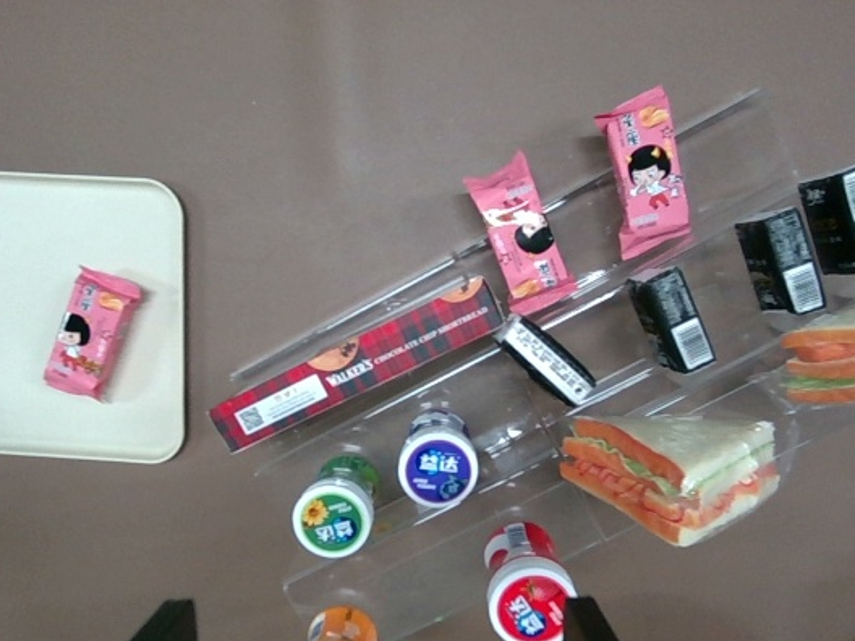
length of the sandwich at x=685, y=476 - 0.147 meters
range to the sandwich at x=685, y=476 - 0.332 meters
